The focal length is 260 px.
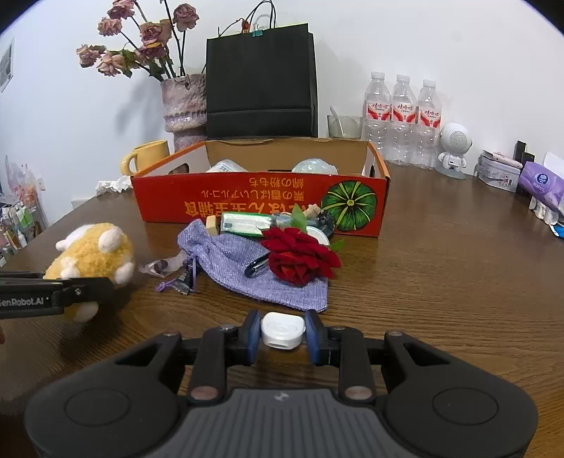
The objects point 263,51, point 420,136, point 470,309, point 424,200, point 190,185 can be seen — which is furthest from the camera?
point 420,136

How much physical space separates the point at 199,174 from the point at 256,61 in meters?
0.38

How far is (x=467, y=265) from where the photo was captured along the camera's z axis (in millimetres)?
236

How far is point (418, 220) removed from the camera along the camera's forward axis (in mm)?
323

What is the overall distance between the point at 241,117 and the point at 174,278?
45.3 centimetres

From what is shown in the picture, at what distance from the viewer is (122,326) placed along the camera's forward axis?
187 mm

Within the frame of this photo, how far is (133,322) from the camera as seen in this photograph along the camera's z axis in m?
0.19

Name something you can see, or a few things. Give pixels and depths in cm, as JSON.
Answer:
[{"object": "box", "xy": [247, 197], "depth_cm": 28.9}, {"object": "black paper bag", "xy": [261, 81], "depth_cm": 48.4}, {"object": "purple pouch", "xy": [229, 258], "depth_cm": 22.6}, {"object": "green packet", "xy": [245, 224], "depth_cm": 23.7}, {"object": "small white case", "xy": [283, 331], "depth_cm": 11.9}]

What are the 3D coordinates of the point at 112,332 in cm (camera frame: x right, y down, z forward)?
(-14.4, 6.7, 18.0)

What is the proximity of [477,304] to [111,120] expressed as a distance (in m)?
1.12

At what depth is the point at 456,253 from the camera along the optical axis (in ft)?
0.83

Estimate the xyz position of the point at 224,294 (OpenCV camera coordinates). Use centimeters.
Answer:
(-5.0, 3.5, 21.9)

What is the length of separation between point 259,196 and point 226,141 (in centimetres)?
26.5

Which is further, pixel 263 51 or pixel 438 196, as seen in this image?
pixel 263 51

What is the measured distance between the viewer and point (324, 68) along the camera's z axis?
0.52 metres

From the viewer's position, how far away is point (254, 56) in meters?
0.46

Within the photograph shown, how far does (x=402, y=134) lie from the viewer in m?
0.52

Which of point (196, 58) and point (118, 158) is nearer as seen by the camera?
point (196, 58)
